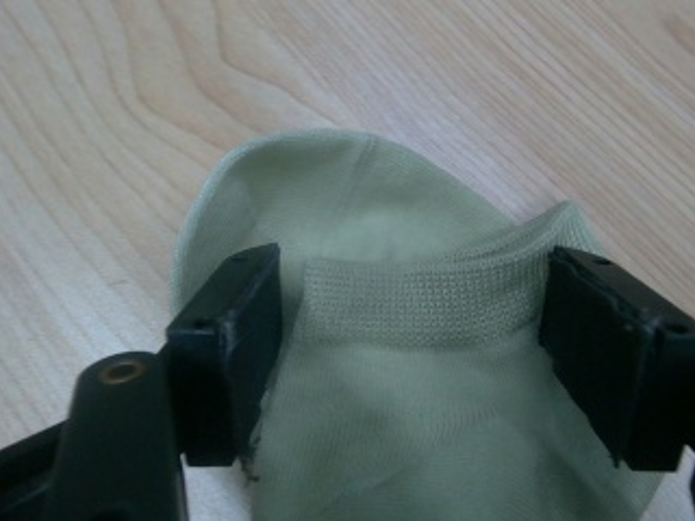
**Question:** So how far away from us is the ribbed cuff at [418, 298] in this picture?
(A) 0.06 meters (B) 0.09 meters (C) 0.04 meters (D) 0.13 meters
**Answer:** B

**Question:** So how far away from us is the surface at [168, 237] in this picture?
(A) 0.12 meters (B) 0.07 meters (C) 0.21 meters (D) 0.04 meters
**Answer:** A

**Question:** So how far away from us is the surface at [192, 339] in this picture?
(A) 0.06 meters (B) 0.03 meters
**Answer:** A

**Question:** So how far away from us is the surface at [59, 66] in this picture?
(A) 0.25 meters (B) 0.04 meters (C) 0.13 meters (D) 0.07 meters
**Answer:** C

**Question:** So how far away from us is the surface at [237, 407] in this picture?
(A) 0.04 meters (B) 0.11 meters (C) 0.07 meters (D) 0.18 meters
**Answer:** C

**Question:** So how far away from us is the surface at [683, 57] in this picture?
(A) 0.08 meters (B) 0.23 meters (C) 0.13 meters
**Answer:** C

